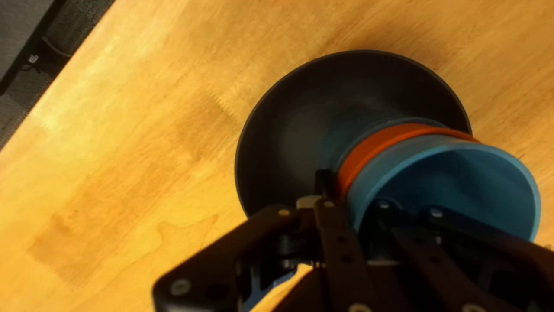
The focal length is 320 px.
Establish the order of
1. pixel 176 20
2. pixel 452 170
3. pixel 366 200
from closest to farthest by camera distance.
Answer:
1. pixel 366 200
2. pixel 452 170
3. pixel 176 20

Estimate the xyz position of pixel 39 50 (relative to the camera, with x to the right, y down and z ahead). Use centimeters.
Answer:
(-66.7, -29.8, 88.8)

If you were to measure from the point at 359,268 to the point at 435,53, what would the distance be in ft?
0.775

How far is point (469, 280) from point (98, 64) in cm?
29.8

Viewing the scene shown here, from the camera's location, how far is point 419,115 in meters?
0.229

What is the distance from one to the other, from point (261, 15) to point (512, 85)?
0.217 meters

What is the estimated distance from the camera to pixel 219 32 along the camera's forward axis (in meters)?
0.259

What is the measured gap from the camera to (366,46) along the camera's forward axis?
261 millimetres

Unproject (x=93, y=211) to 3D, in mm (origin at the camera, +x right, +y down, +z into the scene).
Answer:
(-186, 54, 320)

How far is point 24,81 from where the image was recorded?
3.203 ft

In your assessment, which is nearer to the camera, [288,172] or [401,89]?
[401,89]

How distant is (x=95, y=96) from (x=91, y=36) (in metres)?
0.049

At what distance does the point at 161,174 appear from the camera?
0.997 feet

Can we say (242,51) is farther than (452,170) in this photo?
Yes

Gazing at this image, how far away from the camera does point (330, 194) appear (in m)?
0.141

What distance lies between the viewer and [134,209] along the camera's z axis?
31.8 cm

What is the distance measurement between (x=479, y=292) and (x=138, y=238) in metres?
0.323

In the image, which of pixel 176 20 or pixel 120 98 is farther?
pixel 120 98

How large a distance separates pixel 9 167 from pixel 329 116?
0.306 meters

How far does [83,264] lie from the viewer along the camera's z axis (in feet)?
1.123

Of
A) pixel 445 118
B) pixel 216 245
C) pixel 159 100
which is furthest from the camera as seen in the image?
pixel 159 100

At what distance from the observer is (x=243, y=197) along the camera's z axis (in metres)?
0.243

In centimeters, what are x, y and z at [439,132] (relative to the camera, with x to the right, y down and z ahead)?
(7.1, -1.1, 14.0)
